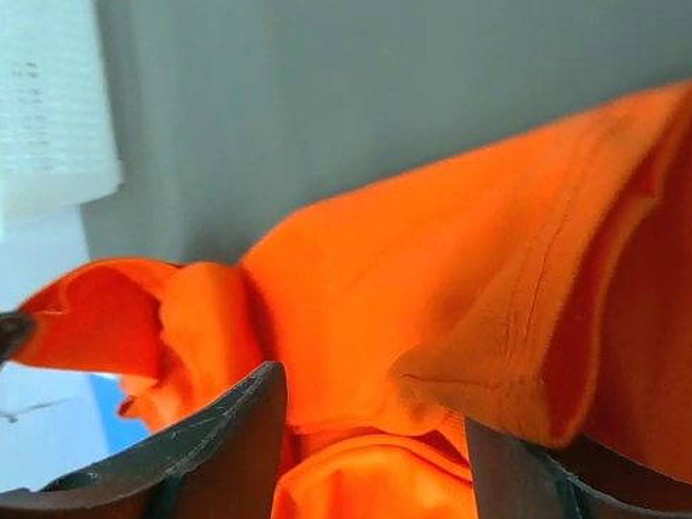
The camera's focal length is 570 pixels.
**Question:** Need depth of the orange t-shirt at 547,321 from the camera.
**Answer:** The depth is 9.8 cm.

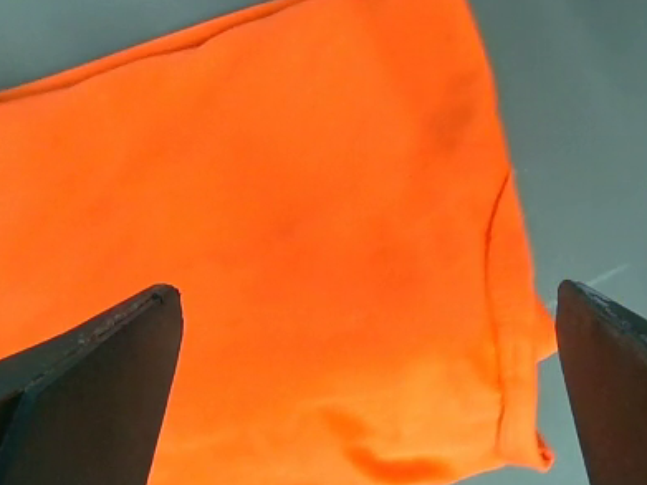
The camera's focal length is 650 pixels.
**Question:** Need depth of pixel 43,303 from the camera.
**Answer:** The depth is 22.1 cm.

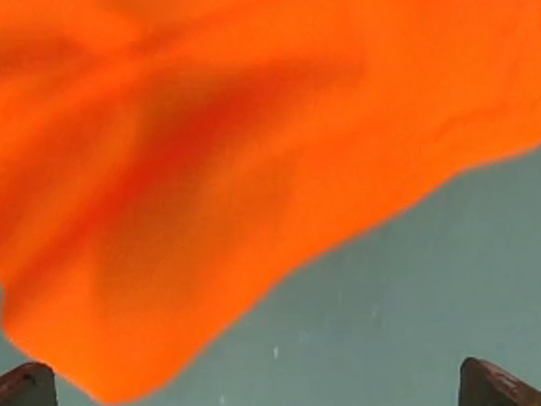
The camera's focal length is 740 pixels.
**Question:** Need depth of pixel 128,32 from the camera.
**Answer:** The depth is 19.0 cm.

